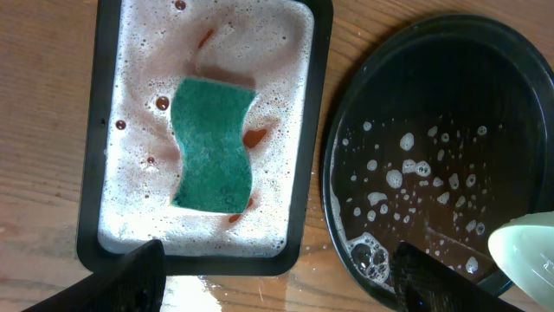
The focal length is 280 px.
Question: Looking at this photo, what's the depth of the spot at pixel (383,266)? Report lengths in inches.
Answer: The camera is 13.0 inches from the spot at pixel (383,266).

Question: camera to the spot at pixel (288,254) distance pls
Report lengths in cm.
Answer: The camera is 29.6 centimetres from the spot at pixel (288,254).

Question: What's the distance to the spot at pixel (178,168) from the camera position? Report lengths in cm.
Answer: I'd estimate 25.9 centimetres.

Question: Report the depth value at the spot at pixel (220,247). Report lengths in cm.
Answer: The spot at pixel (220,247) sits about 27.8 centimetres away.

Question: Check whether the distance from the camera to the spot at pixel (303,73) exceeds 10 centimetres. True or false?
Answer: true

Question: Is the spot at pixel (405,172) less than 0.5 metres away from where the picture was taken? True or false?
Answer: true

